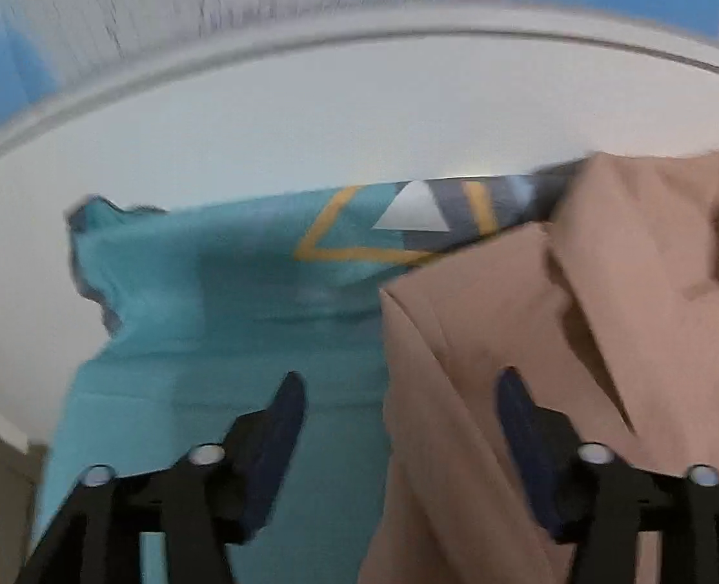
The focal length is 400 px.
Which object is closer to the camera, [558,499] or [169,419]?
[558,499]

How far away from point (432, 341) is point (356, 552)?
0.092 metres

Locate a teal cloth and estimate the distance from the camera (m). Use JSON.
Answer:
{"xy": [203, 317], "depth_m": 0.246}

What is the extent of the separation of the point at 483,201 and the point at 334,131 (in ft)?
0.310

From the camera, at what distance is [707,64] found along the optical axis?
0.142 meters

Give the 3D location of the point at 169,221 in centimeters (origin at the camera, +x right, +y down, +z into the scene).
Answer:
(-12.5, -4.4, 23.7)

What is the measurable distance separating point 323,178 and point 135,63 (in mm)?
135

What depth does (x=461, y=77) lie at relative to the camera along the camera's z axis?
0.179m

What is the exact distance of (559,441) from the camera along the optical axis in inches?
3.09

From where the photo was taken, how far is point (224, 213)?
0.232 meters

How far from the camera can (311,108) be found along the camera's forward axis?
0.642ft

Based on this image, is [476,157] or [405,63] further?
[476,157]

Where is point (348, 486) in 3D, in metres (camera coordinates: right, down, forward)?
(-0.006, 0.082, 0.155)

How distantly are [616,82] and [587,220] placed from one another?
8.9 cm

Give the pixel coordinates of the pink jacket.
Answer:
[655, 350]

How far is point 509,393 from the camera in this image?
0.101 meters

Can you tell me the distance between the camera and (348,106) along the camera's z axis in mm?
195

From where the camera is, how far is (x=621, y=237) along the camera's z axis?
0.168 meters

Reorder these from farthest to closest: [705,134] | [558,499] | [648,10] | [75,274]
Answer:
[75,274], [705,134], [648,10], [558,499]
